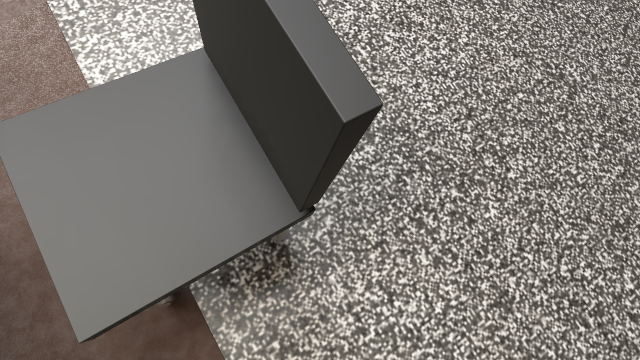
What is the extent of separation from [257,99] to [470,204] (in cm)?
99.8

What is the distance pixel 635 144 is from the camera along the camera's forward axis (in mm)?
1464

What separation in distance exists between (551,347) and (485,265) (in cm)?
33.1

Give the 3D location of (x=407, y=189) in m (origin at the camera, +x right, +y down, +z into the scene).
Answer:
(0.314, 0.034, 1.232)

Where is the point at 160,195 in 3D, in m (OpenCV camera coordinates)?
(-0.290, 0.028, 0.623)

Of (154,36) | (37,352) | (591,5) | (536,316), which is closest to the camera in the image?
(37,352)

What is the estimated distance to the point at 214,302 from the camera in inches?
40.27

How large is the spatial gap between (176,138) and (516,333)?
3.942 feet

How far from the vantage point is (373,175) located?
122.7 cm

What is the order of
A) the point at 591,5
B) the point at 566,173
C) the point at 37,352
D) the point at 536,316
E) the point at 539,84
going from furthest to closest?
the point at 591,5 > the point at 539,84 > the point at 566,173 > the point at 536,316 > the point at 37,352

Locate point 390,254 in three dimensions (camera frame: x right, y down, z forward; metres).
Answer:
(0.237, 0.250, 1.152)

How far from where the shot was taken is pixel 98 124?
64.3cm

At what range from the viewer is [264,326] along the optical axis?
1.025 meters

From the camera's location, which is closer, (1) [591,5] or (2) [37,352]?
(2) [37,352]

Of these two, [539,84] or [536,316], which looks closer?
[536,316]

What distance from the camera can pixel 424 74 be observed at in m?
1.395

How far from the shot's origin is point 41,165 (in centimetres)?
60.6

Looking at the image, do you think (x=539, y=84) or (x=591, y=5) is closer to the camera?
(x=539, y=84)

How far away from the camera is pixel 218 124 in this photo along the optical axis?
68.1cm

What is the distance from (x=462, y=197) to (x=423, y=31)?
730mm

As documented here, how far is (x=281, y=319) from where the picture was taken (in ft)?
3.407

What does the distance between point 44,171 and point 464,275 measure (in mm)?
1181

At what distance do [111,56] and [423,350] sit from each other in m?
1.437
